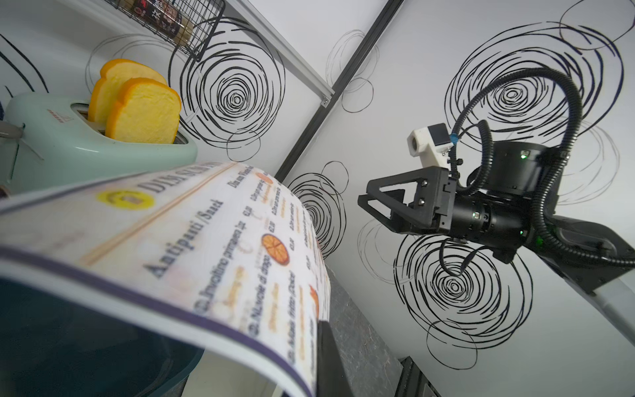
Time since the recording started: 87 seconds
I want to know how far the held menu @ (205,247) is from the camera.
0.071 m
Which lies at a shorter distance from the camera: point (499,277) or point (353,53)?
Point (499,277)
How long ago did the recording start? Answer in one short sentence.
The recording started 87 seconds ago.
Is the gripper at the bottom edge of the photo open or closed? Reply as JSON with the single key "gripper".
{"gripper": "closed"}
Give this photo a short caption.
Printed menu and a black robot arm
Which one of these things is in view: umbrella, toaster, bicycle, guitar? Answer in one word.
Toaster
